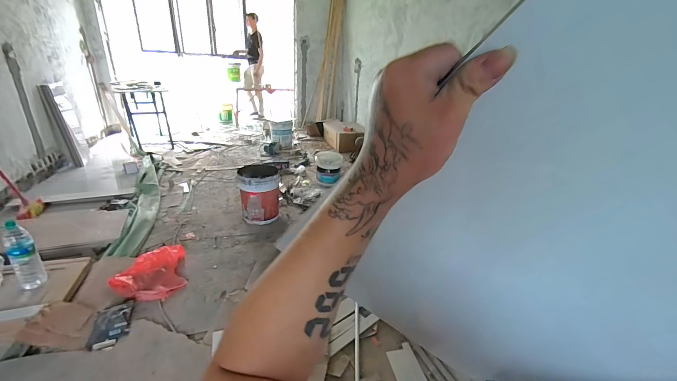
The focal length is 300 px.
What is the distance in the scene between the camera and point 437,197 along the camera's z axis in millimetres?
636

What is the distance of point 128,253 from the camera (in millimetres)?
1721

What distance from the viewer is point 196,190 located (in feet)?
8.551

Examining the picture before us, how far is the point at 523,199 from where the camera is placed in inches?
19.41

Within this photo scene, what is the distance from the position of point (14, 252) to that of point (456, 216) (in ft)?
5.682

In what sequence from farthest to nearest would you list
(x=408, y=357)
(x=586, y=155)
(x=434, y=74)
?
1. (x=408, y=357)
2. (x=586, y=155)
3. (x=434, y=74)

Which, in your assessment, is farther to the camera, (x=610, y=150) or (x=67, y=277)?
(x=67, y=277)

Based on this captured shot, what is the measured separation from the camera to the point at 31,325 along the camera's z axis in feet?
3.828

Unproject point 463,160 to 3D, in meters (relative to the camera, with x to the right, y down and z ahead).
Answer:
(0.241, -0.058, 0.581)

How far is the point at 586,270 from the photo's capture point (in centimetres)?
42.9

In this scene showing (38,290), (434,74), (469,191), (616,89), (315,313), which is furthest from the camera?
(38,290)

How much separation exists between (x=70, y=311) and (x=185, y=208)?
3.561 ft

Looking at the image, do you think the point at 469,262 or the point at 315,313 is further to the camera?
the point at 469,262

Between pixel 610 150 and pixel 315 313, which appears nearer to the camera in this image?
pixel 315 313

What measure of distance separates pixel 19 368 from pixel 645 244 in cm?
178.6

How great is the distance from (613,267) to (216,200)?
250.3cm

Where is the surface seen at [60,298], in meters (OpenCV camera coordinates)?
(-1.208, 0.469, 1.310)

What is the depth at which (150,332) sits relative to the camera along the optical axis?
1.287 metres

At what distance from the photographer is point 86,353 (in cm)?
116.6

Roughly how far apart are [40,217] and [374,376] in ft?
7.398

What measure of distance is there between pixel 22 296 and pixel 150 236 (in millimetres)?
642

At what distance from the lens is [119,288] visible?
4.858 ft

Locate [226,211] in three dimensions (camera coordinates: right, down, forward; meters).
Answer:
(-0.872, 0.163, 2.354)
